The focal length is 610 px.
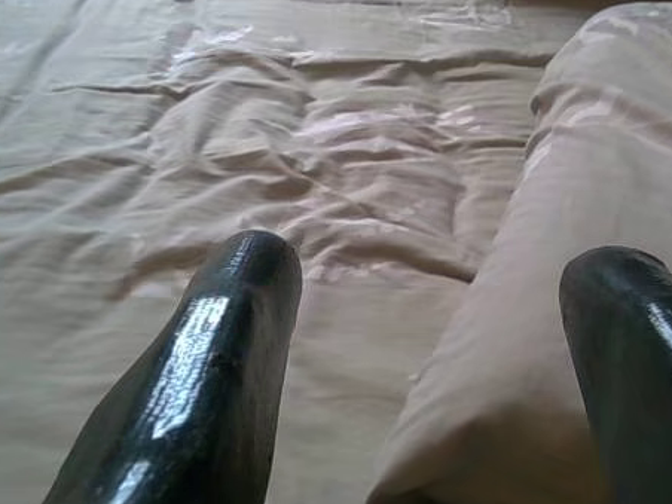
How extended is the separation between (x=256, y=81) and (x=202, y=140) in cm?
12.8

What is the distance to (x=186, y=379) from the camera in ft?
0.21

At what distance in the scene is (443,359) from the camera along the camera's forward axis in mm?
311

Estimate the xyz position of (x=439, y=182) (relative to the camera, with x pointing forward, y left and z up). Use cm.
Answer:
(56.0, -9.7, 6.7)

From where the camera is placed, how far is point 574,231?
0.34m

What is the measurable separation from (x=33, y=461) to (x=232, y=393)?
1.129 ft

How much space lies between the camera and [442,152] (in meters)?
0.60

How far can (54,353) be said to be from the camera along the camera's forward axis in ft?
1.34

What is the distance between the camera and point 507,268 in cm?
34.0

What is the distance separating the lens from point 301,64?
0.71 meters

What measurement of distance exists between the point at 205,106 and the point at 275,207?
0.607ft

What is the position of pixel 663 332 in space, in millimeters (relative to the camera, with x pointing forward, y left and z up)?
(70, -40, -10)

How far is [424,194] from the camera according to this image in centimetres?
54.4

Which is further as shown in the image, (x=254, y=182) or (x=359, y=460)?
(x=254, y=182)

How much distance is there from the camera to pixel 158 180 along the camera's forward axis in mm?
545

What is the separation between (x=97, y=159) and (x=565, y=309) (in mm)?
537

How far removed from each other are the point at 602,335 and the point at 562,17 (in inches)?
33.61

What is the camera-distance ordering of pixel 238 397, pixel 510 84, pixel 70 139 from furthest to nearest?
1. pixel 510 84
2. pixel 70 139
3. pixel 238 397

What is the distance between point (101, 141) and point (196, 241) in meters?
0.18

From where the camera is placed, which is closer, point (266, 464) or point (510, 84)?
point (266, 464)

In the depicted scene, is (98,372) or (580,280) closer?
(580,280)

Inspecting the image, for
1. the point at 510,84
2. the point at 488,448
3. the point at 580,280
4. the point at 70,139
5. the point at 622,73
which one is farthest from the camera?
the point at 510,84

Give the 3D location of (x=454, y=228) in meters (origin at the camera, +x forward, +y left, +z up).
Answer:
(0.511, -0.102, 0.021)
